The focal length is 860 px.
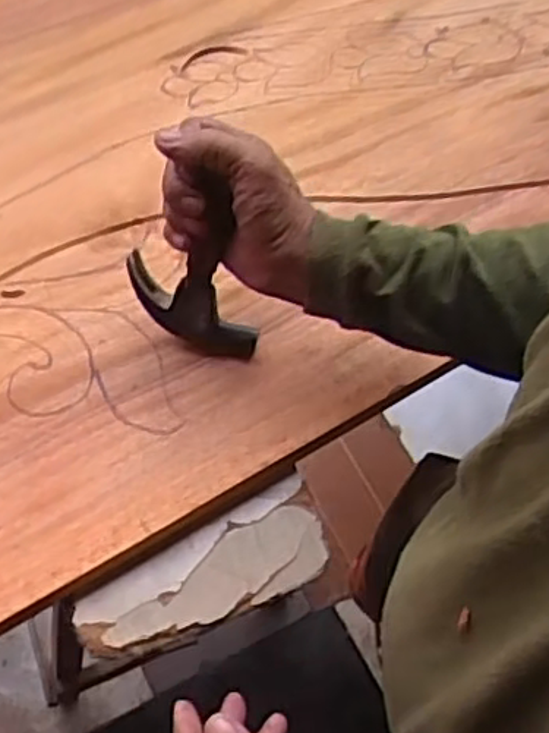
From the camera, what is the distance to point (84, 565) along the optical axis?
58.6 cm

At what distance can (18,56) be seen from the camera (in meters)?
0.816

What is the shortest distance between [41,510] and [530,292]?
361 mm

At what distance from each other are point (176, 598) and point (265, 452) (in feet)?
0.403

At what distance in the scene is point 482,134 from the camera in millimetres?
779

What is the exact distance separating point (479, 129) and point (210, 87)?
0.809ft

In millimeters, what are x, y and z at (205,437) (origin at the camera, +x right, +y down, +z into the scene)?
(-51, 53, 634)

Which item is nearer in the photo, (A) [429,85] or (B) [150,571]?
(B) [150,571]

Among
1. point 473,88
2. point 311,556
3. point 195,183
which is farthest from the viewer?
point 473,88

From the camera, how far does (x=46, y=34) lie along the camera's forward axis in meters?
0.832

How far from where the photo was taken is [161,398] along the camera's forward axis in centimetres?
65.1

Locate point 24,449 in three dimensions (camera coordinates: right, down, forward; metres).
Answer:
(-0.184, 0.061, 0.625)

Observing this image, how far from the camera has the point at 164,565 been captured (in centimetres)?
61.4

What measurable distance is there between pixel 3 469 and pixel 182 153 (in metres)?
0.259

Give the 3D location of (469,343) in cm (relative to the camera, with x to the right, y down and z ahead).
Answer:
(12.9, -1.5, 57.5)

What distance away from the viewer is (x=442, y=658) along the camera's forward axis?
17.24 inches

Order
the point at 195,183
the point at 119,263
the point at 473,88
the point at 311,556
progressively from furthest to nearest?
1. the point at 473,88
2. the point at 119,263
3. the point at 311,556
4. the point at 195,183

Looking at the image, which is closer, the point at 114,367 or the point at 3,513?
the point at 3,513

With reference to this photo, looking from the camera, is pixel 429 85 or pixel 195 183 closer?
pixel 195 183

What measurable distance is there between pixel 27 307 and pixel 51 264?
1.74 inches

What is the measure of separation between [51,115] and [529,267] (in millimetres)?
471

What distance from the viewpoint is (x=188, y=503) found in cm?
60.8

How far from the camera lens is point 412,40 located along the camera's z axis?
836mm
